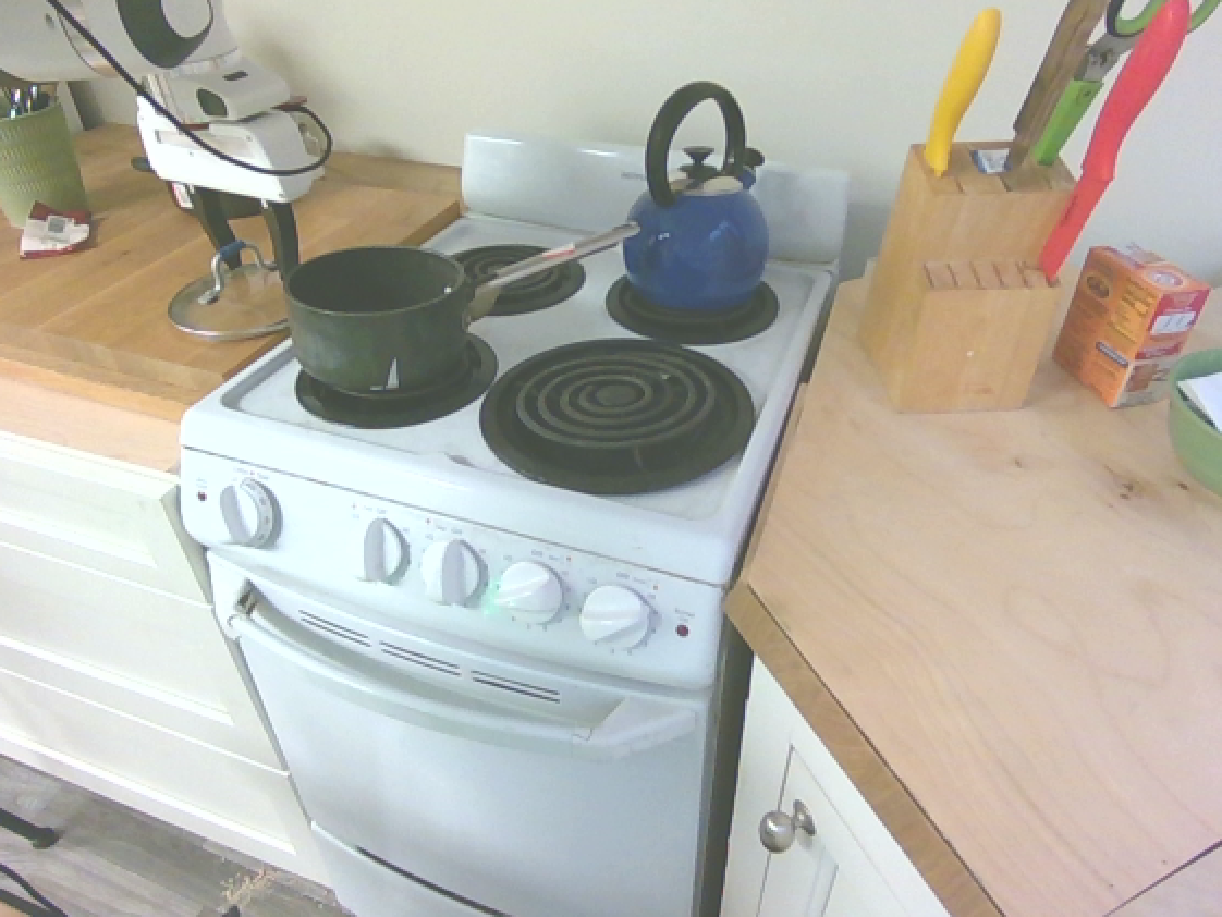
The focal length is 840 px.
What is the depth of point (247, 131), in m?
0.74
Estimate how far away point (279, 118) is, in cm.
75.4
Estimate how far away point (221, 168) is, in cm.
79.5
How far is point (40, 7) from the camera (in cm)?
61.4
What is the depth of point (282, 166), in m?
0.76
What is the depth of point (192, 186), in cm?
84.5
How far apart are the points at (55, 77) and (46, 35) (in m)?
0.04
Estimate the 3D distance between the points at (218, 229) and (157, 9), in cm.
27.6
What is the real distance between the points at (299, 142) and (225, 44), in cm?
10.0
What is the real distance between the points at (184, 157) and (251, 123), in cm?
12.8
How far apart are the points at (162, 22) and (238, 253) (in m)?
0.30
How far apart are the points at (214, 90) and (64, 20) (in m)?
0.12
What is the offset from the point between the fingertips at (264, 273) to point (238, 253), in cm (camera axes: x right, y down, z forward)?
-3.4, -2.3, 1.4
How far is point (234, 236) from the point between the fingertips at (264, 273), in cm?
5.3
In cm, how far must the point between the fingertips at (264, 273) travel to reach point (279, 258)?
5.9
